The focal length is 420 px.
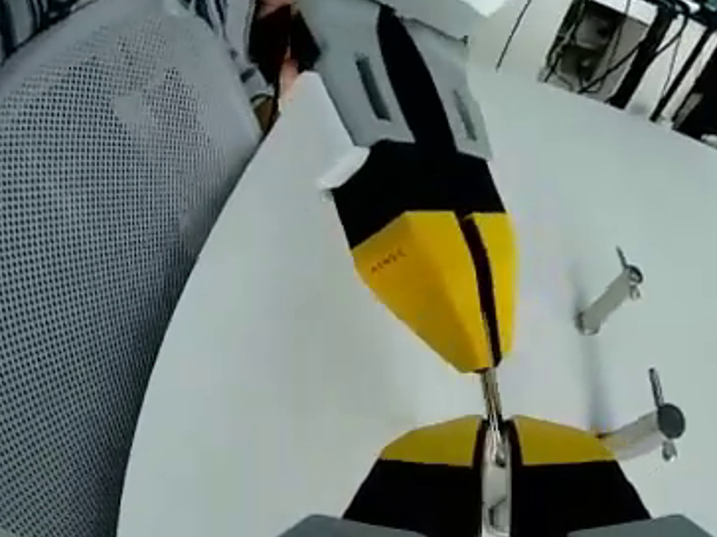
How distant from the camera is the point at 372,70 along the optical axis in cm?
11.7

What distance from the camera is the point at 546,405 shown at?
218mm

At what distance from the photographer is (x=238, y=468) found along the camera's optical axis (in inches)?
7.56

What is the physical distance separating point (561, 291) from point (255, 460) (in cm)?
22.7

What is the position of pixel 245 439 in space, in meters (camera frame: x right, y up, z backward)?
(-0.063, -0.088, -0.202)

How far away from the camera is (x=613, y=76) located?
159.0 centimetres

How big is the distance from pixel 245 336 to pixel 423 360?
10.4cm

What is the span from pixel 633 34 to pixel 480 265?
210.4 cm

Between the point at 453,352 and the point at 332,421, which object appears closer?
the point at 453,352

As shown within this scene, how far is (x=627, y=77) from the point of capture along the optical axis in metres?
0.63

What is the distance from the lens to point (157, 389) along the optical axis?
0.21 metres

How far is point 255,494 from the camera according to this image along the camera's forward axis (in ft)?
0.61

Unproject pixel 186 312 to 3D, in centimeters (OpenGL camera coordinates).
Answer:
(-10.7, -2.8, -24.1)

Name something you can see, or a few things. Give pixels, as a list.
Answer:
- mesh chair [36, 263]
- thin cotter pin [490, 419]

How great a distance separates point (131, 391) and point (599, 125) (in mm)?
529

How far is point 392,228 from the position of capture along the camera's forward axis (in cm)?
10.6

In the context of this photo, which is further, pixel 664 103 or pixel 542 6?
pixel 542 6

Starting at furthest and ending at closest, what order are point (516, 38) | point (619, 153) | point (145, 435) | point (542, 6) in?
point (516, 38) → point (542, 6) → point (619, 153) → point (145, 435)
